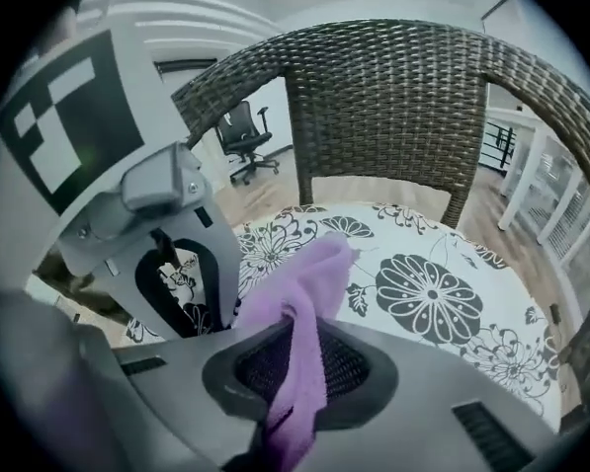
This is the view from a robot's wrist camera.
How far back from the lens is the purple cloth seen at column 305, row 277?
0.117 m
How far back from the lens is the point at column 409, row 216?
0.162 m
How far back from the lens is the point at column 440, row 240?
0.127 m
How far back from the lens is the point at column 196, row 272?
0.158 m
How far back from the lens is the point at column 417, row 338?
0.074 m
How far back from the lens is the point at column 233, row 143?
1.513 m
